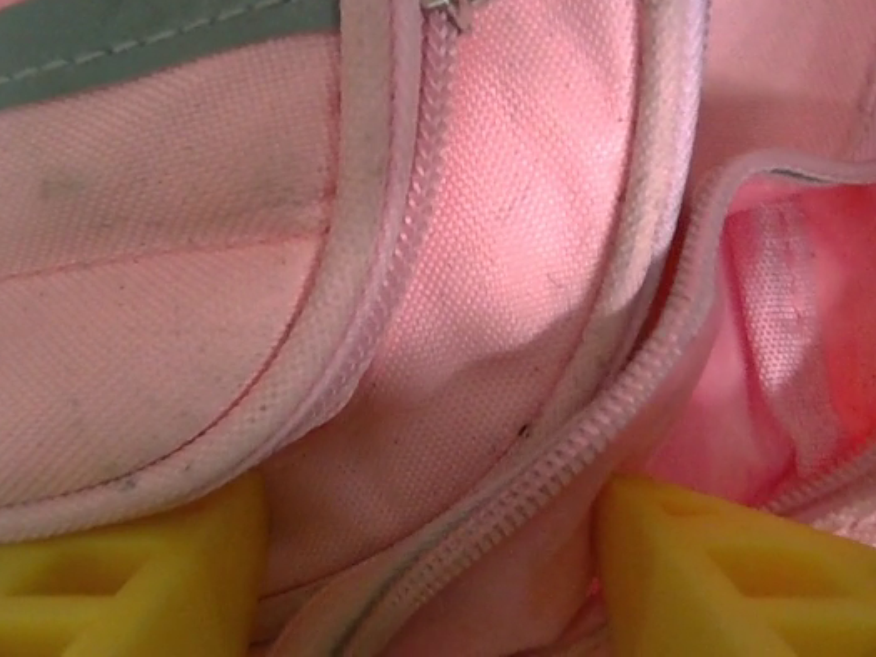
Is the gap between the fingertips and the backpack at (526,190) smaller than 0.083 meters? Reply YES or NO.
YES.
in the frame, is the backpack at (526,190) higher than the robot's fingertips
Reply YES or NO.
YES.
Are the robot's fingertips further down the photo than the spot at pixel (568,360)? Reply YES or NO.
YES.
